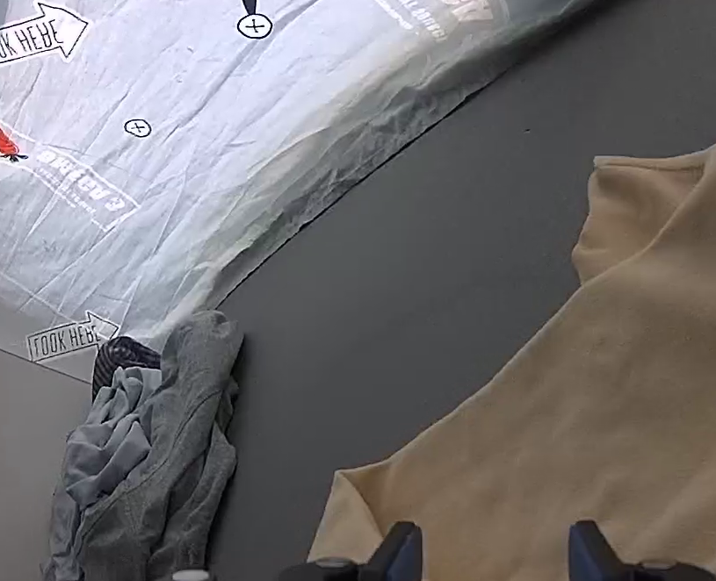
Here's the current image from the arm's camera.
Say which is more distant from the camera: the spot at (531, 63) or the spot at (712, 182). The spot at (531, 63)
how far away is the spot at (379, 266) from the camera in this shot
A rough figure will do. 46cm
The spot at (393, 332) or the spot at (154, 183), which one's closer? The spot at (393, 332)
